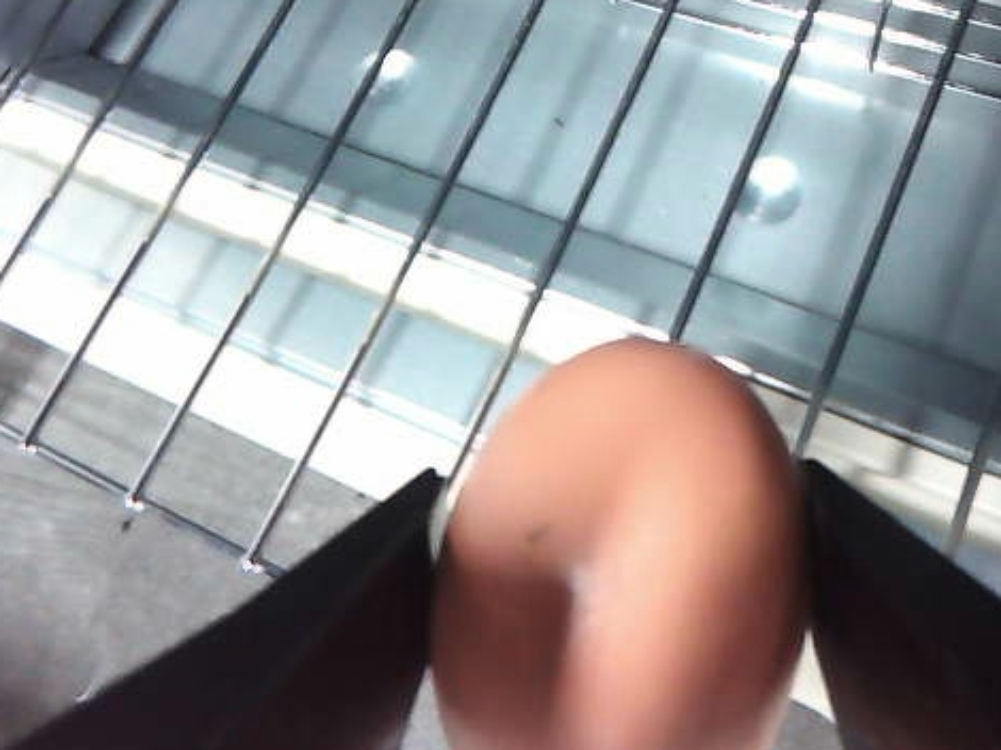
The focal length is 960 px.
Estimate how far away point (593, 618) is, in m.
0.089
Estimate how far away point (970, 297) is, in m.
0.219
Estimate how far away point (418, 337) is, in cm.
23.2
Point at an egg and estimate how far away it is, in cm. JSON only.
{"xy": [616, 629], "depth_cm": 8.8}
